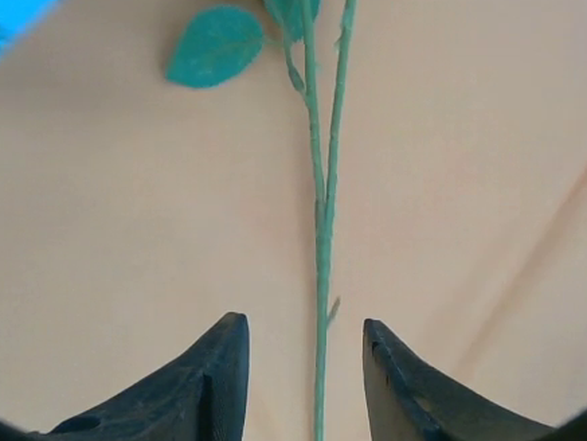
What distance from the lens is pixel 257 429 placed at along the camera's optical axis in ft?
0.821

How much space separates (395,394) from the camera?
9.0cm

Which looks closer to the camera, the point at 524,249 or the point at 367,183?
the point at 367,183

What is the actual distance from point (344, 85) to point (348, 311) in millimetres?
112

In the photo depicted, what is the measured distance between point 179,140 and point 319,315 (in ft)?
0.360

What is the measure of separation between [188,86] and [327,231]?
0.307 feet

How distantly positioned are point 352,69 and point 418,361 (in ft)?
0.586

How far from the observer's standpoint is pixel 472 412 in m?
0.078

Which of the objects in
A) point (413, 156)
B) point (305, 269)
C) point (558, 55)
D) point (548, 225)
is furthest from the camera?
point (548, 225)

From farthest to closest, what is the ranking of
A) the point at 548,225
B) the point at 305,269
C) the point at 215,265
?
the point at 548,225, the point at 305,269, the point at 215,265

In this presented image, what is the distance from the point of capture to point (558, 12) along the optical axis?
0.330 meters

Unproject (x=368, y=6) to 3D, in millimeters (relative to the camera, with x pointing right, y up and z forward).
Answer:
(35, 100, 253)

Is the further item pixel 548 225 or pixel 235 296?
pixel 548 225

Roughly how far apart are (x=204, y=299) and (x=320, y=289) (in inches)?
2.42

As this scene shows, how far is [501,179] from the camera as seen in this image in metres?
0.324

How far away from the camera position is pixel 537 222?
0.351 meters

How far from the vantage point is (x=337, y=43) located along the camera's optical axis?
0.809 feet

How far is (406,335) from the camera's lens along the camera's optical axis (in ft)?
0.973

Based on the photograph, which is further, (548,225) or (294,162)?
(548,225)

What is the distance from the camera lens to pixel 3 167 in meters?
0.180

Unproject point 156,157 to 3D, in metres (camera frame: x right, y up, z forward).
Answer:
(-0.053, 0.024, 0.208)

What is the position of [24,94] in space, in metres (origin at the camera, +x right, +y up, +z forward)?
(-0.091, 0.042, 0.182)

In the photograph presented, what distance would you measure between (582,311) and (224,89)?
0.336 meters
